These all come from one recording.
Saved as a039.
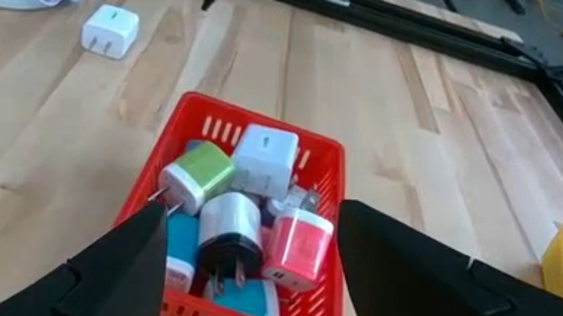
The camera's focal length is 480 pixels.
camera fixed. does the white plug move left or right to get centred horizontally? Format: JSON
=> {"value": "right"}
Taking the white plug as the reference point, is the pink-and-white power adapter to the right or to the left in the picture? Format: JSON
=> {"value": "right"}
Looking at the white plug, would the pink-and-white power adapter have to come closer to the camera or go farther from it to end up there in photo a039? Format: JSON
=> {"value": "farther"}
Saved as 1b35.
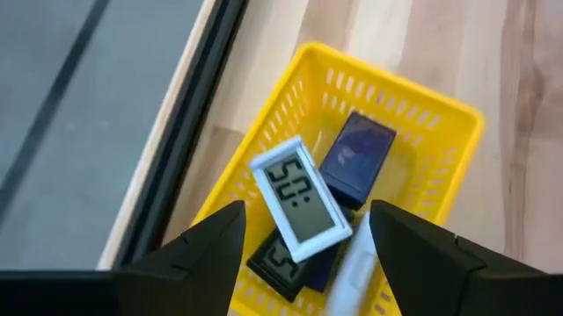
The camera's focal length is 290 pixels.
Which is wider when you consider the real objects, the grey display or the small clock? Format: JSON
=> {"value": "small clock"}
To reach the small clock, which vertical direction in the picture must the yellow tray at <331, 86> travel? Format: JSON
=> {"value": "down"}
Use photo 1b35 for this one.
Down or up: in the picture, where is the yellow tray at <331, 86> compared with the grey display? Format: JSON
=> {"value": "up"}
